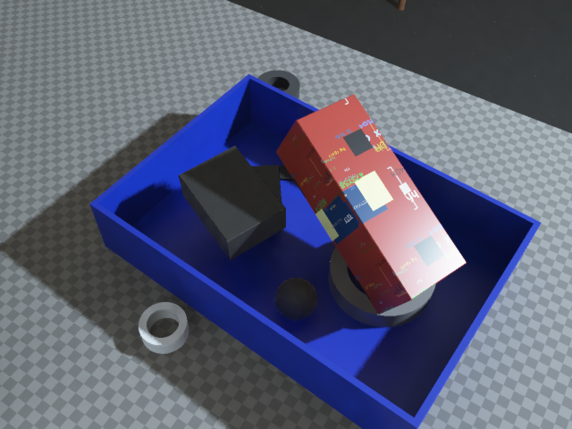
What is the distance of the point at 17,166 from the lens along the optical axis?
0.753 m

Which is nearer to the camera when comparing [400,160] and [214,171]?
[214,171]

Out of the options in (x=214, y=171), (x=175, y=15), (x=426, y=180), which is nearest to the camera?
(x=214, y=171)

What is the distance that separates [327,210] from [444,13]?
215.9 centimetres

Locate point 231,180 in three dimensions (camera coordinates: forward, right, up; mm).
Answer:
(618, -55, 34)

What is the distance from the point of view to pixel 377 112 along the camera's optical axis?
82.7 centimetres

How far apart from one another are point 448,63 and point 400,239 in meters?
1.912

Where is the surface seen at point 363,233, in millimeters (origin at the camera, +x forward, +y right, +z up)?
(558, 71, -18)

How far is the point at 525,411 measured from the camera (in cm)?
57.6

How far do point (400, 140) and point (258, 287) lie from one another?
11.31 inches

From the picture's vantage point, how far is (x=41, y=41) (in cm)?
90.6

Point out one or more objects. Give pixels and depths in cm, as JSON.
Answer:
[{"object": "ball", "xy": [296, 298], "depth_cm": 59.7}]

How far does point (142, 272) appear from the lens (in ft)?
2.170

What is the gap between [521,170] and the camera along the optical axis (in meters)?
0.767

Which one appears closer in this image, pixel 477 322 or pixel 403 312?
pixel 477 322

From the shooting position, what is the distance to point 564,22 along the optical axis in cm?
247.8

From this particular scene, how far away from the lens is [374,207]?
1.839ft

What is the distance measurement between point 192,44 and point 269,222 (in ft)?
1.381
